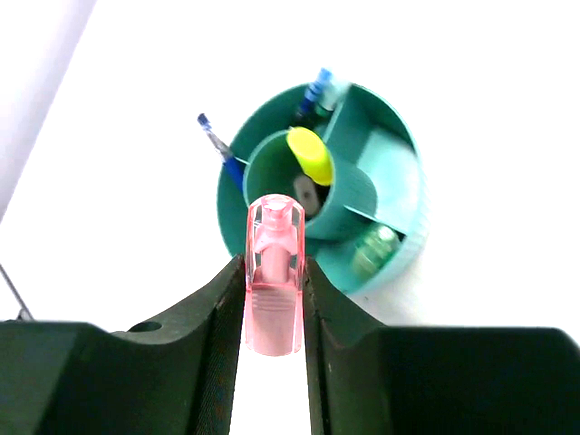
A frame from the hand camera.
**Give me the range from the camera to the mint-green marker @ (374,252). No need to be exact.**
around 213 millimetres

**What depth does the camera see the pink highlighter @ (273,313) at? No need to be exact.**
around 152 millimetres

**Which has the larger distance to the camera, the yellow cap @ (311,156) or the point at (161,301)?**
the point at (161,301)

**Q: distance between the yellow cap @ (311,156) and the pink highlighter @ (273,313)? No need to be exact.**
around 88 millimetres

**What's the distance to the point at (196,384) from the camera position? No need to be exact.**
around 63 millimetres

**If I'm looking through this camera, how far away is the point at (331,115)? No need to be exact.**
around 243 millimetres

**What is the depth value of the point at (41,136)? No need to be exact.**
around 583 millimetres

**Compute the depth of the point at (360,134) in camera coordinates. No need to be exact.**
around 271 millimetres

